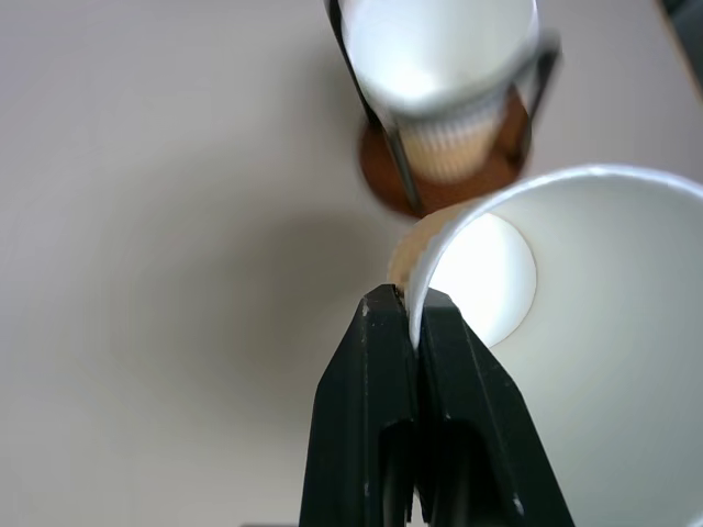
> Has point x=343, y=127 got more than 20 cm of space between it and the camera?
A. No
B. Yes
B
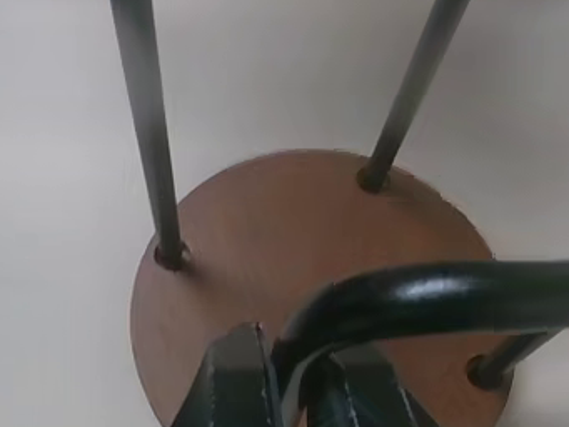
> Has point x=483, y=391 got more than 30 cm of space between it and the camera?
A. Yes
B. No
B
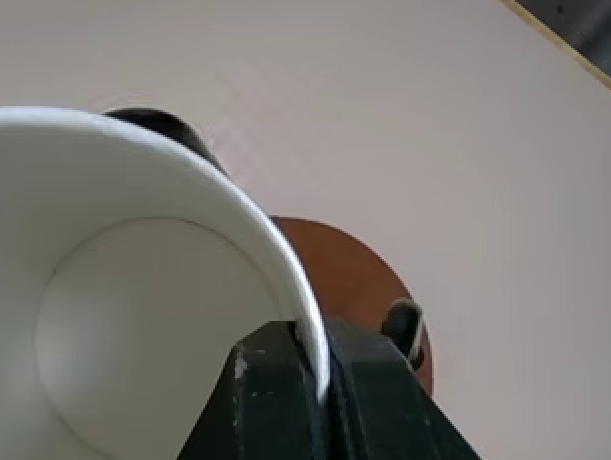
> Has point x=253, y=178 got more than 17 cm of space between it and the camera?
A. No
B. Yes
B
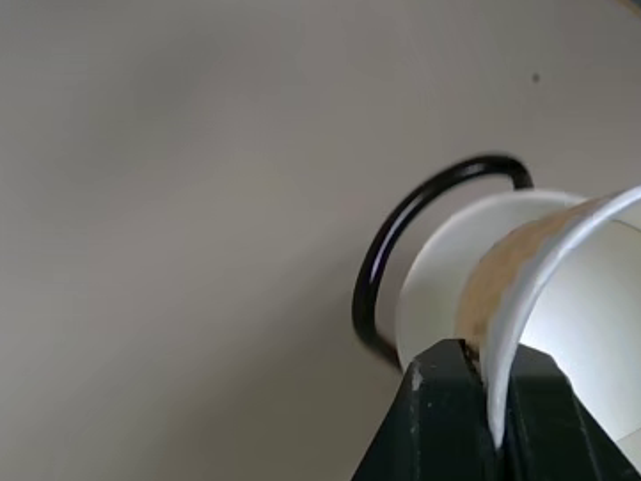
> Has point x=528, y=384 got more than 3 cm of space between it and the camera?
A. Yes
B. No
A
